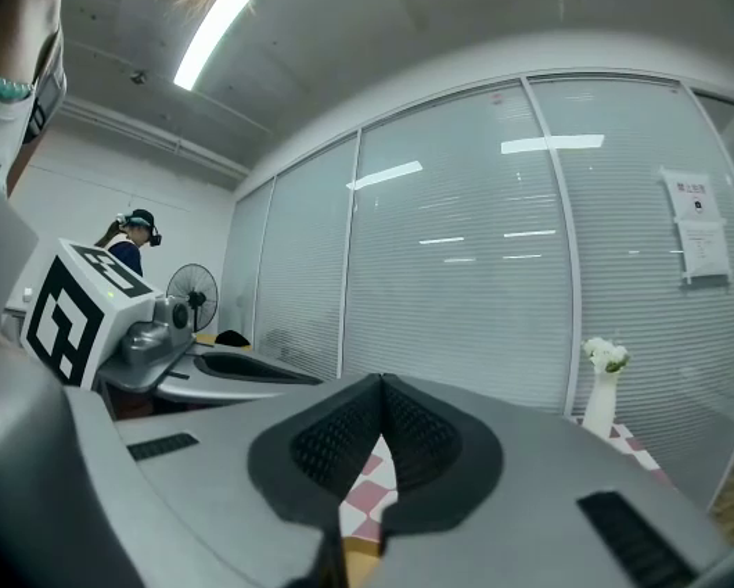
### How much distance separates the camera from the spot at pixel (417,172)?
Looks like 0.969 metres.

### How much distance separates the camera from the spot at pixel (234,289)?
Looks like 2.154 metres.

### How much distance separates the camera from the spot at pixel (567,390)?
Looks like 0.540 metres.

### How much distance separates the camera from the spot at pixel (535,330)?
Looks like 0.639 metres.

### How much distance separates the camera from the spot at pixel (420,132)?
Looks like 0.970 metres.

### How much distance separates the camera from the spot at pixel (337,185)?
Looks like 1.318 metres.

